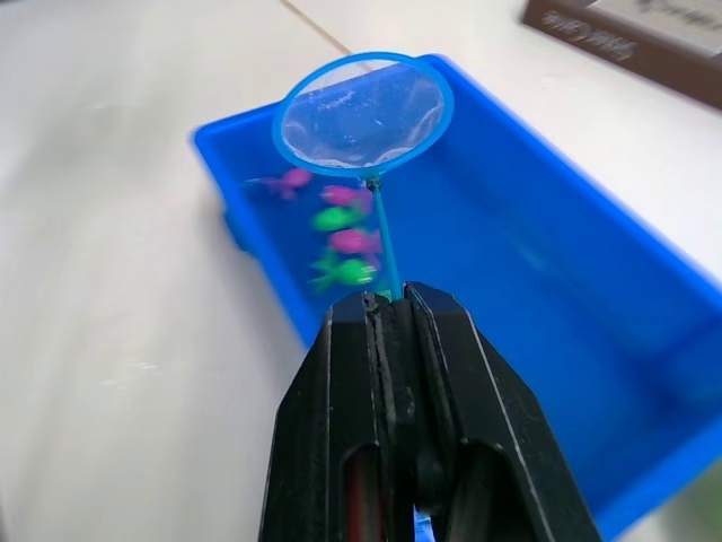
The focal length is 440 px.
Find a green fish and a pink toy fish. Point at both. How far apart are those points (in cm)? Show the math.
Green fish: pixel (334, 219), depth ≈ 29.2 cm
Pink toy fish: pixel (346, 242), depth ≈ 28.0 cm
Difference across the image ≈ 1.8 cm
Depth difference = 29.2 - 28.0 = 1.2 cm
Straight-line distance = √(difference across the image² + depth difference²) = √(1.8² + 1.2²) = 2.2 cm
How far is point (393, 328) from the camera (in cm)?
7.5
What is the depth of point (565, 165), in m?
0.272
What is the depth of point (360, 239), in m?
0.280
